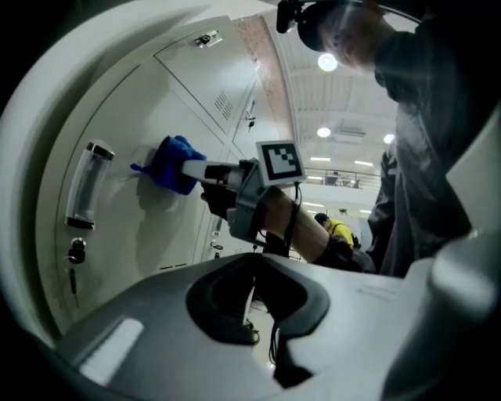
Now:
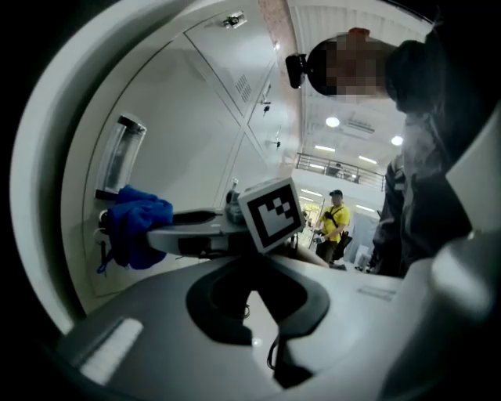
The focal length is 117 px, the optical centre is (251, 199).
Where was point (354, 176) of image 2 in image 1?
[353, 182]
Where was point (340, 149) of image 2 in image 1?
[335, 158]
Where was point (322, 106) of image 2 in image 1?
[311, 118]
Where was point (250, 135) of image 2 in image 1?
[236, 152]
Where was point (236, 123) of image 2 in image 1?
[219, 141]
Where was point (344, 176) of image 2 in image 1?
[343, 183]
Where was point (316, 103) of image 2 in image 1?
[306, 117]
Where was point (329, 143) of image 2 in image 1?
[324, 153]
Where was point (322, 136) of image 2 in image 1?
[315, 148]
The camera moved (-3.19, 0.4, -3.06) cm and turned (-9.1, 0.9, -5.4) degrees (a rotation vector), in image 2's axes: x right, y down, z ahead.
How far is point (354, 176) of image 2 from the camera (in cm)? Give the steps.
Same point in image 1: (353, 182)
Lens distortion: too large to triangulate
Depth by eye: about 372.8 cm
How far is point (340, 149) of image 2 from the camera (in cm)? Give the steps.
Same point in image 1: (335, 158)
Lens distortion: too large to triangulate
Depth by eye: about 396.3 cm
